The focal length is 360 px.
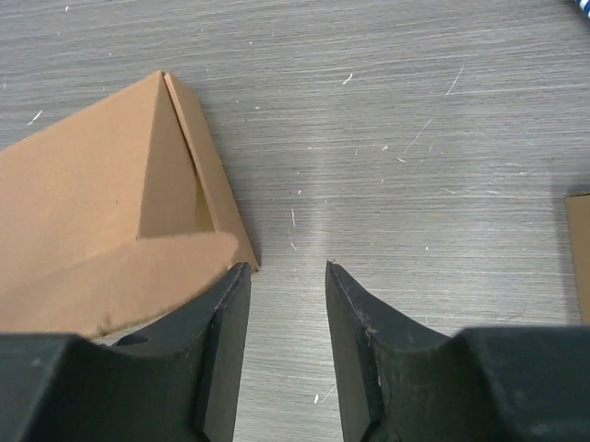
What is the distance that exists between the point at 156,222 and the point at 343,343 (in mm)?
150

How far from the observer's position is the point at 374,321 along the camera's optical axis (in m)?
0.09

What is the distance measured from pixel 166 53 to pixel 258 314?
27.8cm

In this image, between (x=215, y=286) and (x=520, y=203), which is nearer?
(x=215, y=286)

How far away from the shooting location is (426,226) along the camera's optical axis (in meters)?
0.32

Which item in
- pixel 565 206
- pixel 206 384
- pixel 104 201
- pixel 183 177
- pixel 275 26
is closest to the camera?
pixel 206 384

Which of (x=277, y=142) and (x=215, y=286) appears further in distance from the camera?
(x=277, y=142)

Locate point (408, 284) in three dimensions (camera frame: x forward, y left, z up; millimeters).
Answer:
(321, -105, -52)

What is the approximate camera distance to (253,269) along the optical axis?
1.114 ft

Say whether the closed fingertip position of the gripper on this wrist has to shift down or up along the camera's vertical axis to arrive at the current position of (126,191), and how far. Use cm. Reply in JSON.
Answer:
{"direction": "up", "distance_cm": 3.7}

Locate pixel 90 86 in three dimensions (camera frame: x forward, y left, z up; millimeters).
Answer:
(383, 213, 149)

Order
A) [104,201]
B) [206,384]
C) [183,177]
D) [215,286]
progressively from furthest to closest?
[183,177] > [104,201] > [215,286] > [206,384]

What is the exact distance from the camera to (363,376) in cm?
6.9

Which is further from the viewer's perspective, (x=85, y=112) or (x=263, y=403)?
(x=263, y=403)

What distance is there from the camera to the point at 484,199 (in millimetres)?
309

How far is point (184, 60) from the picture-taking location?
0.36 m

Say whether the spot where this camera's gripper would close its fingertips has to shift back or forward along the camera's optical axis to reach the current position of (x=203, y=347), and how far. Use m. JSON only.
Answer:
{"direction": "back", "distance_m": 0.075}

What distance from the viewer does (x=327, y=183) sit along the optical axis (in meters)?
0.34

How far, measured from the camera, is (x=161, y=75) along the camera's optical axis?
11.62 inches

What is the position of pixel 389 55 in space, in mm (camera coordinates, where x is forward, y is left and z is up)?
(323, -89, 153)

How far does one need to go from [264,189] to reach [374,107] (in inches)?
4.96

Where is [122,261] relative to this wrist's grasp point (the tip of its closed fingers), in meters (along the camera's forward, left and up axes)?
(0.028, 0.081, 0.000)

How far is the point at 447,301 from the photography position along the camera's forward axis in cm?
31.5

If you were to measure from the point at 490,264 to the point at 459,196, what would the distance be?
0.210 feet

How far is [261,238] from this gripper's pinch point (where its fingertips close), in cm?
20.0

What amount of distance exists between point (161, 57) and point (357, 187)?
0.24 meters

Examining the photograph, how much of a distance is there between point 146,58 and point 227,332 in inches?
14.38
